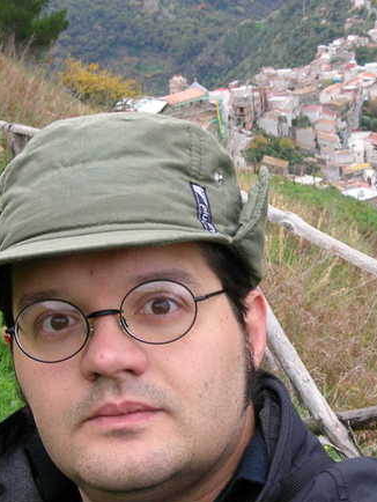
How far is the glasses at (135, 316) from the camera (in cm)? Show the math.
Edges: (8, 331), (226, 292)
Actual span: about 14.6 cm
Apparent span = sqrt((226 - 8)^2 + (331 - 292)^2) = 221 px
Focal length: about 960 px
Depth = focal length * actual span / apparent span = 960 * 14.6 / 221 = 63.4 cm
